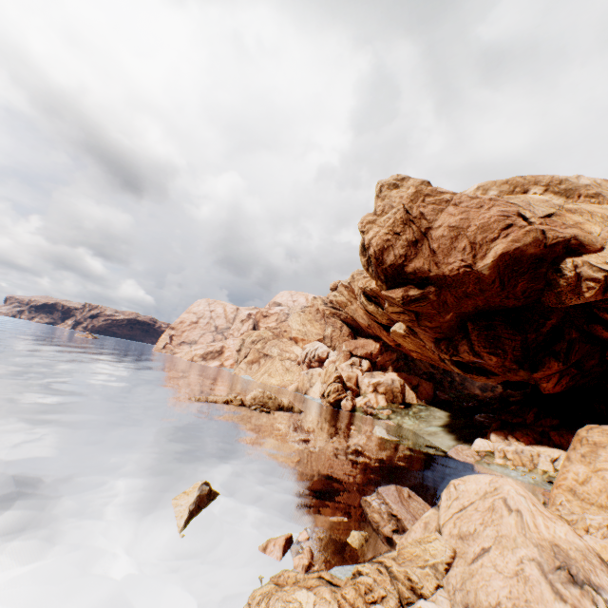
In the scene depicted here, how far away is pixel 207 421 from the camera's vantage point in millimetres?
31688

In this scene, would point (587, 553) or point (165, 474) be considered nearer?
point (587, 553)

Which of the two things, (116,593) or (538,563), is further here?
(116,593)

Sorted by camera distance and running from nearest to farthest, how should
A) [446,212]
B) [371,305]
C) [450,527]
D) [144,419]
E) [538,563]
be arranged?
1. [538,563]
2. [450,527]
3. [144,419]
4. [446,212]
5. [371,305]

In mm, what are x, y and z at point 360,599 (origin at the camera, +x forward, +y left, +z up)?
(7391, -1374, -7194)

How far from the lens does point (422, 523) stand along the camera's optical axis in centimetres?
908

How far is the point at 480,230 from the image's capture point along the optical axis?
33.0 m

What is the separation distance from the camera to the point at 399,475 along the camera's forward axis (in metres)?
26.6

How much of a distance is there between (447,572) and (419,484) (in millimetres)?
20911

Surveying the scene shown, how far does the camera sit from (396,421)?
5681cm

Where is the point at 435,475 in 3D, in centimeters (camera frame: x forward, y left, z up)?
(2861, -1238, -1614)

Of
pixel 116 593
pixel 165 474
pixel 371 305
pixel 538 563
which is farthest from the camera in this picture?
pixel 371 305

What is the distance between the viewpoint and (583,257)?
31.6m

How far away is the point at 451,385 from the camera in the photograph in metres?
78.2

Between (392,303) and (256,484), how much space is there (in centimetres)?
3016

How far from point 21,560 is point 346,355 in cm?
6548

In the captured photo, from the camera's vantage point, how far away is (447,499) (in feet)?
28.9

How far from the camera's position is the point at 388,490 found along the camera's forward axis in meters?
16.6

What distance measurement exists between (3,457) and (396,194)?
47.6 meters

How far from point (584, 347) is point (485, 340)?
10082 mm

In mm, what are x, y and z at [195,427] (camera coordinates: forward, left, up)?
(28812, 10309, -11660)

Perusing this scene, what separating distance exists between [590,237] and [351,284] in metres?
47.2
